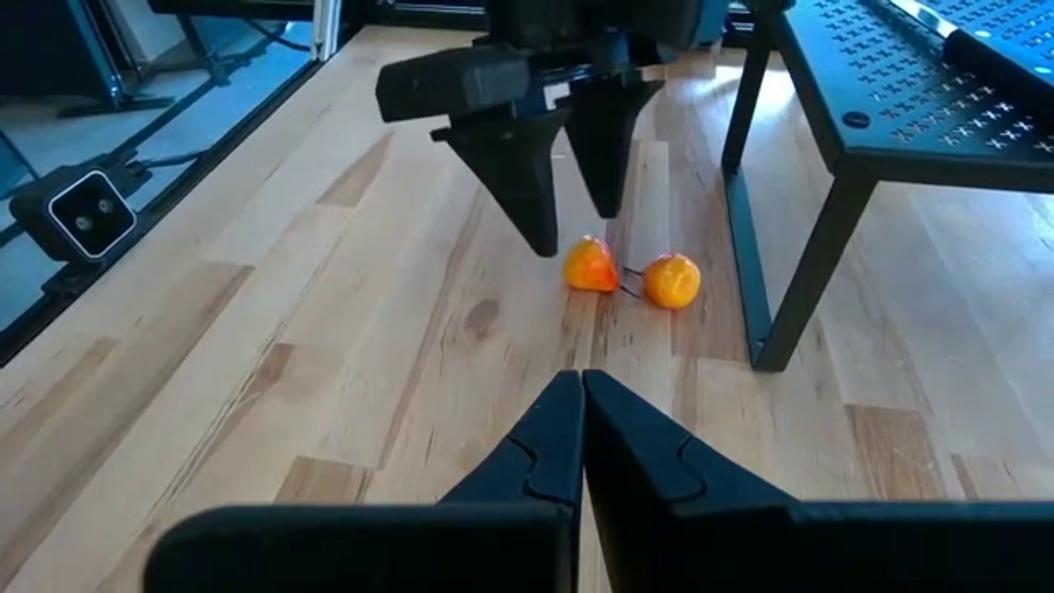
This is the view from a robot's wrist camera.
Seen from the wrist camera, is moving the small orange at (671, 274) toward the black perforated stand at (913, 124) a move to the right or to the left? right
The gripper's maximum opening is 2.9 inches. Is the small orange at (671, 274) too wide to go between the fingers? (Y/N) N
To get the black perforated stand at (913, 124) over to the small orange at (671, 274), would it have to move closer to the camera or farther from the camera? farther
